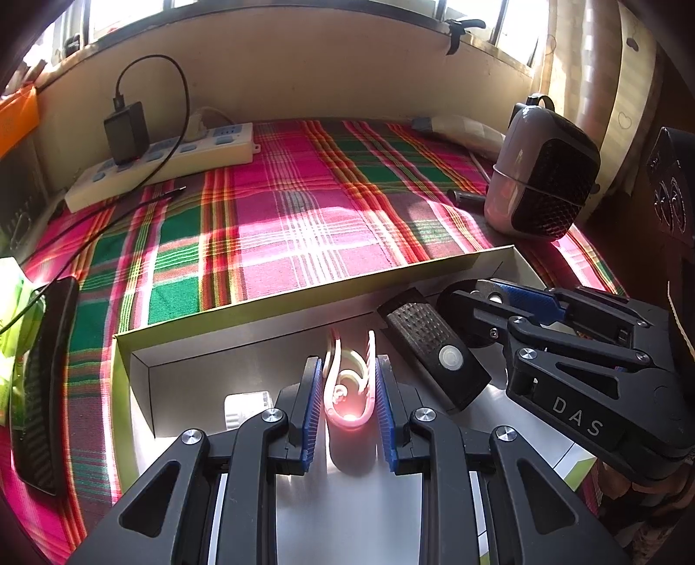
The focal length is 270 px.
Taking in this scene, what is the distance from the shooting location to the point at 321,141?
0.299 metres

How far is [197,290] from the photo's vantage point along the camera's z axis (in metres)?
0.148

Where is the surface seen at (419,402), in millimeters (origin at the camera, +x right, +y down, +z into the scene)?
(25, 36, 83)

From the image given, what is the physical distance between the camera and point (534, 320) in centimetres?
9.9

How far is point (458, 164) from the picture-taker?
1.046 ft

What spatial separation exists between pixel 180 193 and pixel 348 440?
24.9 centimetres

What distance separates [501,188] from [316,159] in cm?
19.3

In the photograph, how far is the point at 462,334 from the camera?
0.141 meters

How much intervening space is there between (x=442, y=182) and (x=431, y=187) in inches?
1.13

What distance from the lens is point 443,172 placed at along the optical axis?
0.955 ft

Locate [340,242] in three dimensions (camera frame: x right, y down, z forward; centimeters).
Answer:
(-0.5, -3.8, 18.7)

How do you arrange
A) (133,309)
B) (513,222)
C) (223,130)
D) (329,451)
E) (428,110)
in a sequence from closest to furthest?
(329,451)
(133,309)
(513,222)
(223,130)
(428,110)

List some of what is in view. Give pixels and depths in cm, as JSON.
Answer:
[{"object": "pink clip", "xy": [349, 391], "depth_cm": 10.9}, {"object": "box", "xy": [278, 300], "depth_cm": 11.5}]

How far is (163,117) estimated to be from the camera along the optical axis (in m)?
0.252

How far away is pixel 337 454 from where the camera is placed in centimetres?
10.7

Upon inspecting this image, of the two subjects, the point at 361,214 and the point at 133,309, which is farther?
the point at 361,214

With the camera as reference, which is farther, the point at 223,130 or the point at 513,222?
the point at 223,130

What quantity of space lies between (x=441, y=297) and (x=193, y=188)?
0.766ft
